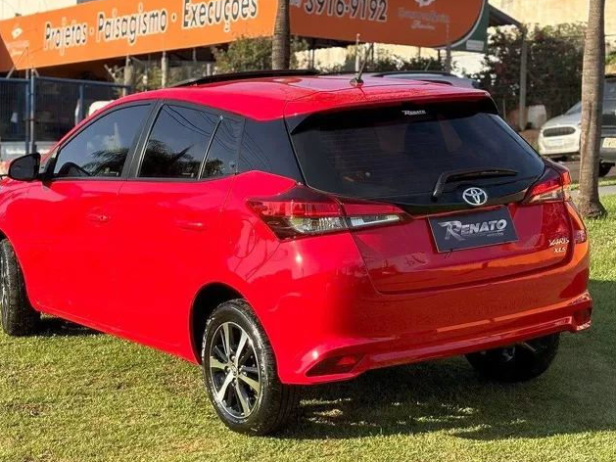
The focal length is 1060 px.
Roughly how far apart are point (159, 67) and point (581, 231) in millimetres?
29036

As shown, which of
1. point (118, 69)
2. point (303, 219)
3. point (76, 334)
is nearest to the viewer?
point (303, 219)

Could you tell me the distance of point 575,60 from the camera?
34.4 meters

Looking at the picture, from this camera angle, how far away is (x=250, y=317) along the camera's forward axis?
5018 millimetres

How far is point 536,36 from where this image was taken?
3432cm

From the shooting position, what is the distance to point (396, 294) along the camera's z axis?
4752 millimetres

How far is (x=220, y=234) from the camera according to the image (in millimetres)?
5124

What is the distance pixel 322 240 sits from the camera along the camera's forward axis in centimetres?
469

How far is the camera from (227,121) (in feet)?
17.7

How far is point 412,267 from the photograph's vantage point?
4771 mm

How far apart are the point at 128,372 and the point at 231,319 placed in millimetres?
1517

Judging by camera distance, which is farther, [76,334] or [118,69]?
[118,69]

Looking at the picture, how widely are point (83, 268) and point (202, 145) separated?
1.34m

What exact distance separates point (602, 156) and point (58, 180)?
12.9 meters

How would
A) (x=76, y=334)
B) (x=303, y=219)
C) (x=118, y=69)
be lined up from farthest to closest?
(x=118, y=69)
(x=76, y=334)
(x=303, y=219)

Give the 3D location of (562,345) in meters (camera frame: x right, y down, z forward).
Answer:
(1.59, 0.71, 6.67)

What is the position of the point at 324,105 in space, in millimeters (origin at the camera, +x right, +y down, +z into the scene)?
(78, -592, 5024)

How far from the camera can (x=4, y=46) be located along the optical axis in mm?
38672

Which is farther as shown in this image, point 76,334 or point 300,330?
point 76,334

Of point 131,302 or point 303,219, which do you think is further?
point 131,302

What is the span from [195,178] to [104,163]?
3.65ft

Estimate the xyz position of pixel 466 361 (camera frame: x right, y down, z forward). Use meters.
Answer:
(0.97, 0.80, 6.54)

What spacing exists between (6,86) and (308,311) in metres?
19.3
